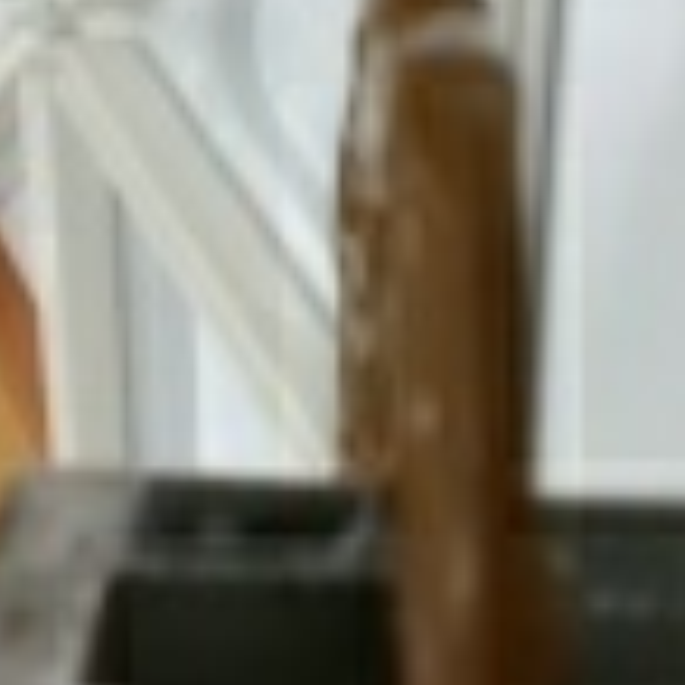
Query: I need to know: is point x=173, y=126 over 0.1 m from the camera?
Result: Yes
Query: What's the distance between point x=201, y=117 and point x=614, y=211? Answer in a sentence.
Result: The distance from point x=201, y=117 to point x=614, y=211 is 0.073 m.
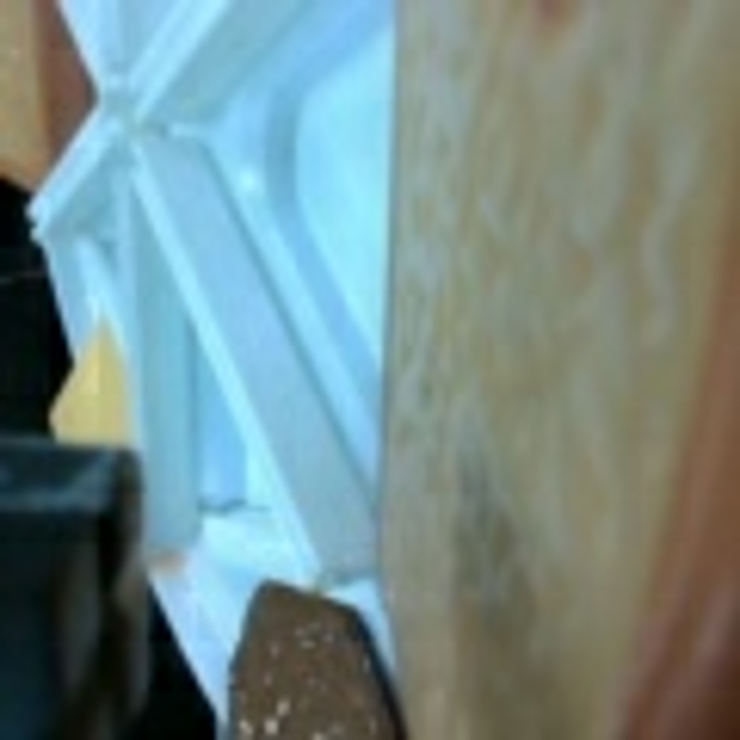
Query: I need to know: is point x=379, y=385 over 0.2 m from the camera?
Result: No
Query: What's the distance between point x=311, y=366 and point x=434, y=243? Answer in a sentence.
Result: The distance from point x=311, y=366 to point x=434, y=243 is 0.050 m.
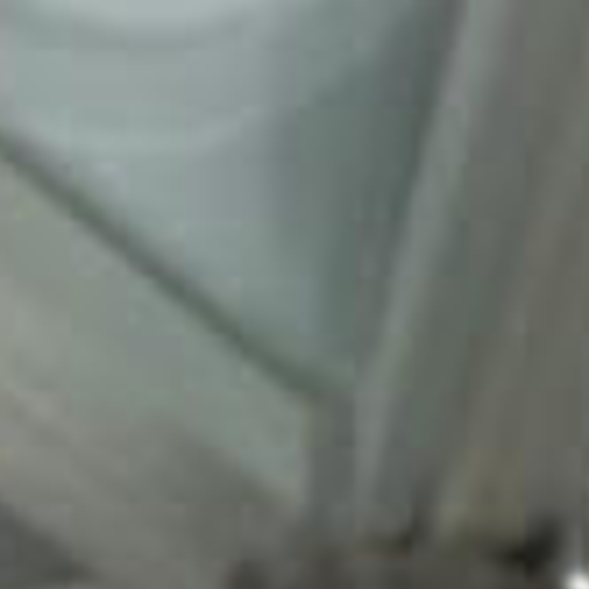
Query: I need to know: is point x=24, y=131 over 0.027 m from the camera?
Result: Yes
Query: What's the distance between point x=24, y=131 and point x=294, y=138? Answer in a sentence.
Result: The distance from point x=24, y=131 to point x=294, y=138 is 0.014 m.
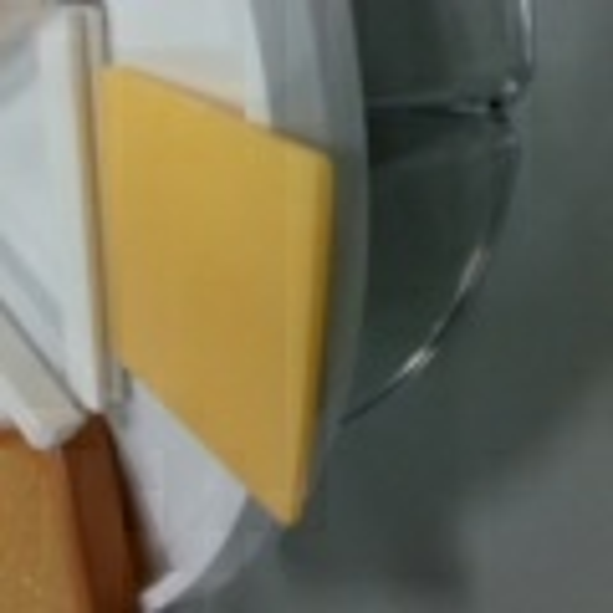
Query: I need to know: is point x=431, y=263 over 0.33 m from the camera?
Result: No
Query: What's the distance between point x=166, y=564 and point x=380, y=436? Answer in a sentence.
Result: The distance from point x=166, y=564 to point x=380, y=436 is 0.088 m.
